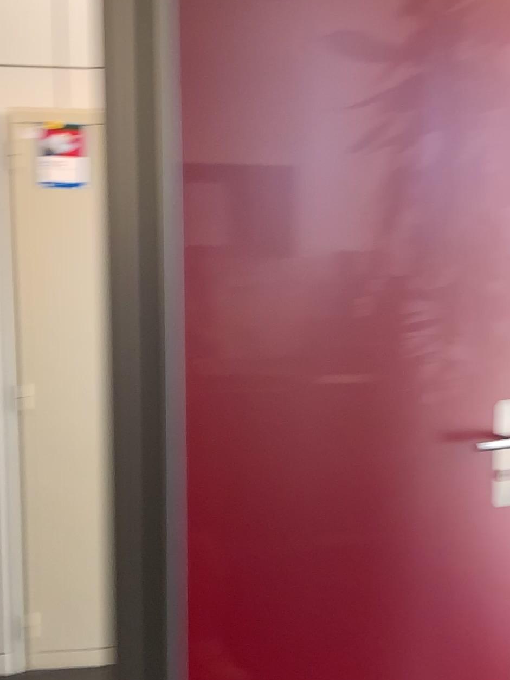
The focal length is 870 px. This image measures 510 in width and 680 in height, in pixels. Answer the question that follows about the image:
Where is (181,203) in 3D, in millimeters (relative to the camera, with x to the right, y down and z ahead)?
(-120, -223, 1425)

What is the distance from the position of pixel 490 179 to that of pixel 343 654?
99 cm

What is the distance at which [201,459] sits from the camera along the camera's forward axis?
149cm

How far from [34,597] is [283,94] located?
2151 millimetres

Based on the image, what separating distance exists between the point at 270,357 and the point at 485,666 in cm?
89

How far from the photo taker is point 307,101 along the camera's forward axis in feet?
5.02

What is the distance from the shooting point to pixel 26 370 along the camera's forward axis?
2.93 m

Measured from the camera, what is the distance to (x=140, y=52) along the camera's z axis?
124 centimetres

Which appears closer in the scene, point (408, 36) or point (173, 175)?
point (173, 175)

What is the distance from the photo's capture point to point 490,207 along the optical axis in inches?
69.4

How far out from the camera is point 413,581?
68.5 inches

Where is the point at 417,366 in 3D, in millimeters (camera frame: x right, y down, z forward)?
(320, 51, 1699)

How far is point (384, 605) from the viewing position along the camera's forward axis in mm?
1709

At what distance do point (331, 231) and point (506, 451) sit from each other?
25.5 inches

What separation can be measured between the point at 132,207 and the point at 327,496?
0.68 meters

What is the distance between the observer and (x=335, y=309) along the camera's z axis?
1.59 meters

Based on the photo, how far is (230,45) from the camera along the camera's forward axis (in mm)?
1446

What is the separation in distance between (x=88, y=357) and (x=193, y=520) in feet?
5.17

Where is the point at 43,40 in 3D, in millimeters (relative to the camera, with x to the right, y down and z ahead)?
(-794, -1123, 3303)
